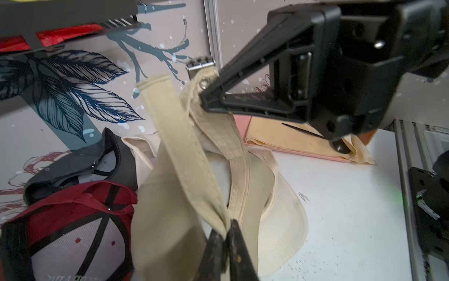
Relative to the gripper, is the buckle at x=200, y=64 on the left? yes
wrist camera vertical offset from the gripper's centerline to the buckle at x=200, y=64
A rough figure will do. 8 centimetres up
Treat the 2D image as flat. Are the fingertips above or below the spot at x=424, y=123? below
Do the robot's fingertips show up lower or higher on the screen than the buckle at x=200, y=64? lower
